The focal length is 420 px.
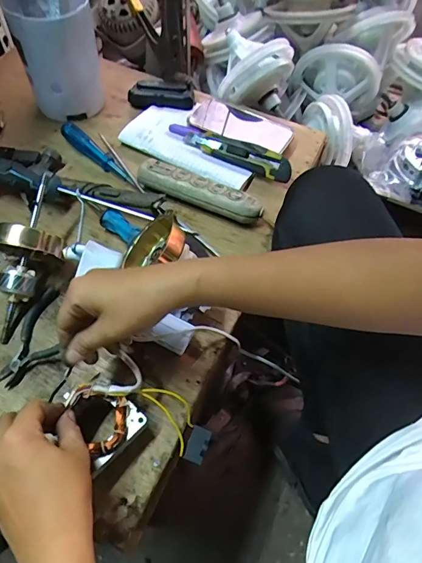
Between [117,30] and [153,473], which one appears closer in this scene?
[153,473]

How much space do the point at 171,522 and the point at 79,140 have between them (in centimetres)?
60.8

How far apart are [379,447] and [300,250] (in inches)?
9.48

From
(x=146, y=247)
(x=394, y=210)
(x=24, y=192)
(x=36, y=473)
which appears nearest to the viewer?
(x=36, y=473)

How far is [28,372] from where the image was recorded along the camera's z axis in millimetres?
452

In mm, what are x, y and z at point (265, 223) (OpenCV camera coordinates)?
(74, -79, 569)

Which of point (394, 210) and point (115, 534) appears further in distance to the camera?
point (394, 210)

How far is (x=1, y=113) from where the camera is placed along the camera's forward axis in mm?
664

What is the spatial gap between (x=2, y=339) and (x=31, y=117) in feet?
1.25

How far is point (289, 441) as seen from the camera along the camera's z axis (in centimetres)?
66.9

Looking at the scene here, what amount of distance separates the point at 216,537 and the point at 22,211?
1.885ft

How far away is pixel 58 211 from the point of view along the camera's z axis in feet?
1.87

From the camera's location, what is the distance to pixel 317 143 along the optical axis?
67.2cm

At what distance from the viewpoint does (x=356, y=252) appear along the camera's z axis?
0.33 metres

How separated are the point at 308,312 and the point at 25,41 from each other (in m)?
0.52

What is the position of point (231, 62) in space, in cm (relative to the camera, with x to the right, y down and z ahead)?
(3.6, -37.1, 70.5)

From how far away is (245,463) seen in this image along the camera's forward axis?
72.0 centimetres

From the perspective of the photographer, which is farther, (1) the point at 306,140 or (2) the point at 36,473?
(1) the point at 306,140

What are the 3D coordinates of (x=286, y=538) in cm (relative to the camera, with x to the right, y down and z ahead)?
(12.1, 41.1, 66.6)

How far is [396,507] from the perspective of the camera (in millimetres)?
332

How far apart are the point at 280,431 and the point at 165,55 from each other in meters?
0.65

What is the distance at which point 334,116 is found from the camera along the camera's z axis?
70.0 centimetres

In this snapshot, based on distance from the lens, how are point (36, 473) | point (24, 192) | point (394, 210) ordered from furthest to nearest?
1. point (394, 210)
2. point (24, 192)
3. point (36, 473)
